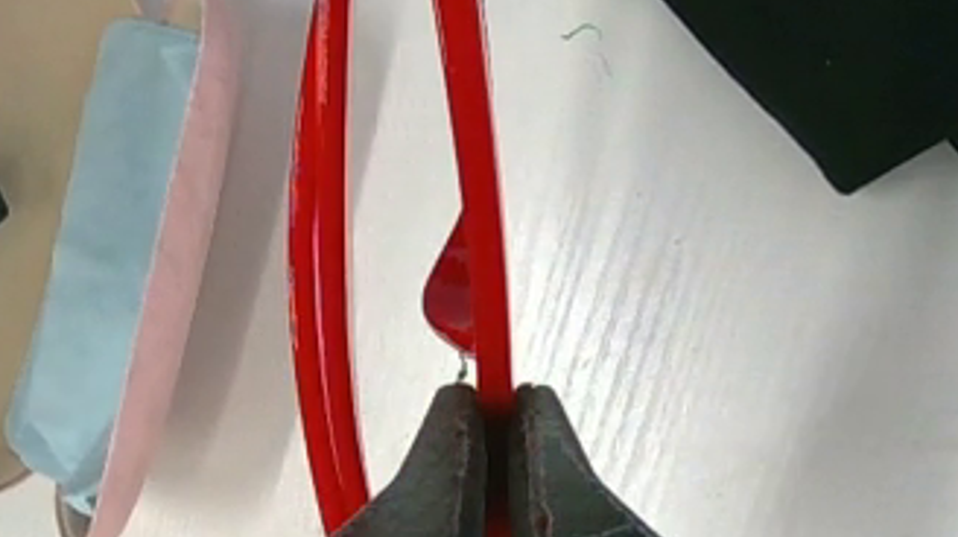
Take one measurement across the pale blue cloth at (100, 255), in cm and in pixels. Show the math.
True span: about 13.5 cm
Edge pixels: (47, 477), (155, 26)
Span in pixels = sqrt((155 - 47)^2 + (477 - 26)^2) = 464 px
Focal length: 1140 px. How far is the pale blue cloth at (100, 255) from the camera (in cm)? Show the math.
Distance from the camera = focal length * true span / span in pixels = 1140 * 13.5 / 464 = 33.2 cm
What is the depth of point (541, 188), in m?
0.309
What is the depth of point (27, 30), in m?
0.320
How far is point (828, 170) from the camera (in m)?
0.270
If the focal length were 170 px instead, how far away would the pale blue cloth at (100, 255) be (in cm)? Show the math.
Distance from the camera = focal length * true span / span in pixels = 170 * 13.5 / 464 = 4.9 cm
